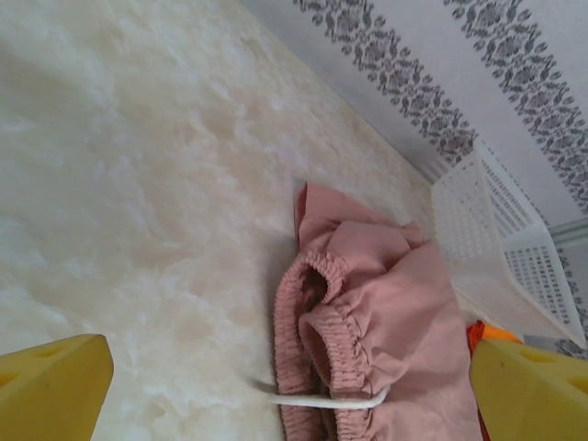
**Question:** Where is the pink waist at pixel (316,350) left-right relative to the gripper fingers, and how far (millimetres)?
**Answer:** 20 right

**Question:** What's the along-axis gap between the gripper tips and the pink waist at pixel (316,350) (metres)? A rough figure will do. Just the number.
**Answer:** 0.14

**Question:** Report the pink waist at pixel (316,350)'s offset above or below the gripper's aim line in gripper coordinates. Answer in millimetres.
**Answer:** 135 down

